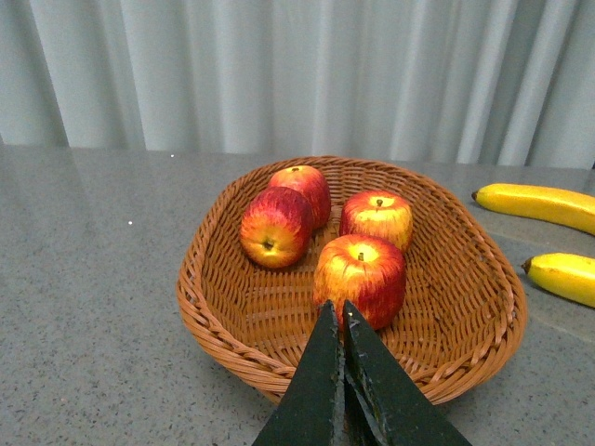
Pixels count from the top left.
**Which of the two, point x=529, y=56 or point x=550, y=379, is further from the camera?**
point x=529, y=56

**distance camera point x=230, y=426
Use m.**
0.228 meters

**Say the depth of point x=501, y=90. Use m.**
0.623 meters

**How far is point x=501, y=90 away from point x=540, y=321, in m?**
0.462 meters

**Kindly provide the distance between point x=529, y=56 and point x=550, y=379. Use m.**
0.535 meters

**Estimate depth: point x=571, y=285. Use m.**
0.327 meters

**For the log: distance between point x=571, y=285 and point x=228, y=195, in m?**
0.326 meters

